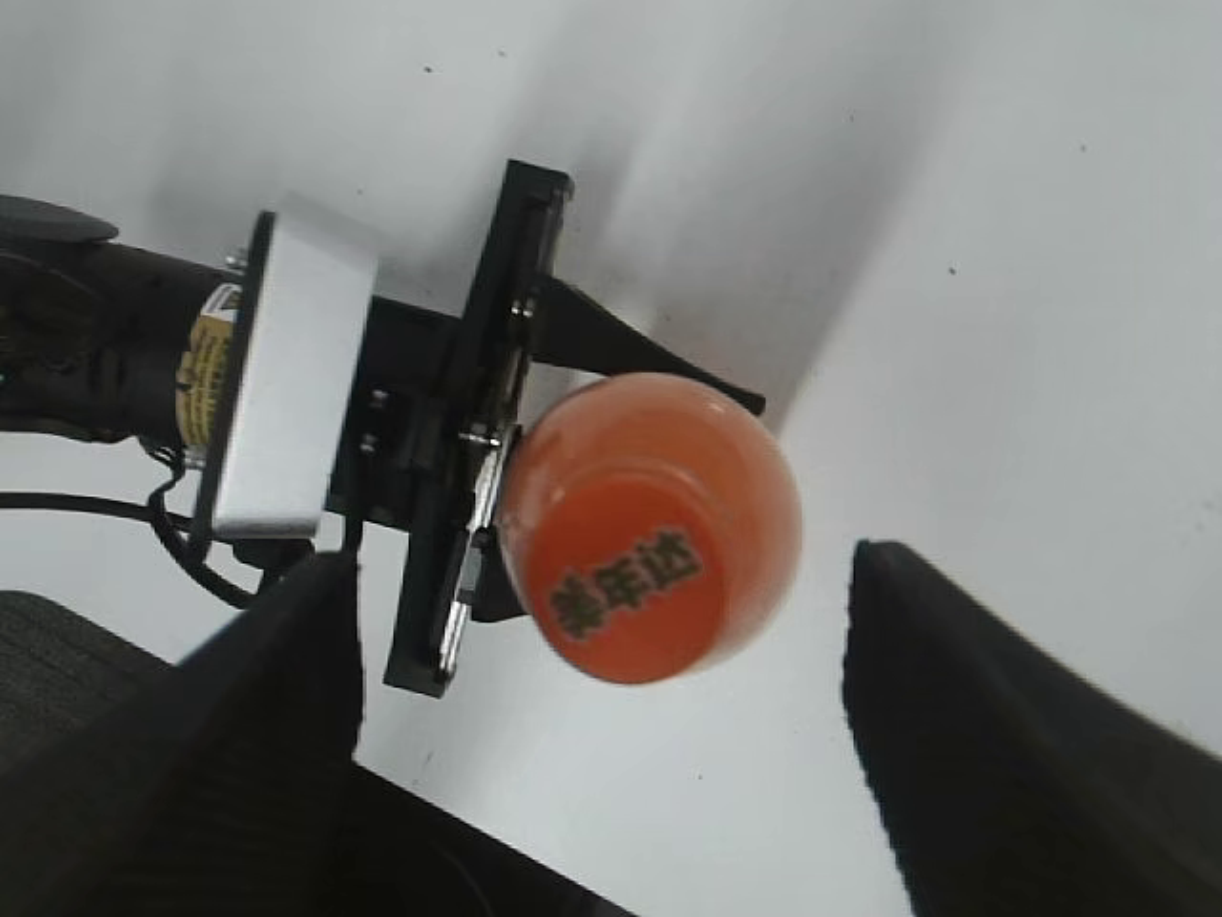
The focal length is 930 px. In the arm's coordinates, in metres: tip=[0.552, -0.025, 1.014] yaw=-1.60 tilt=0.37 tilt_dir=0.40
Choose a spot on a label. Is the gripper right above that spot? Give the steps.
Label: pixel (201, 367)
Where the gripper would land: (616, 600)
Error right in the image ≈ -0.132 m
Error up in the image ≈ 0.028 m
Image right, in the arm's axes = (cos(yaw), sin(yaw)) = (cos(-1.60), sin(-1.60)) = (-0.029, -1.000)
Image up, in the arm's axes = (-sin(yaw), cos(yaw)) = (1.000, -0.029)
Move = error right × image right + error up × image up = -0.132 × (-0.029, -1.000) + 0.028 × (1.000, -0.029) = (0.032, 0.131) m
Target = tip + move = (0.552, -0.025) + (0.032, 0.131) = (0.584, 0.106) m
Distance to move = √(0.032² + 0.131²) = 0.135 m
Lined up (within 0.02 m)? 0.135 ≥ 0.02, so no
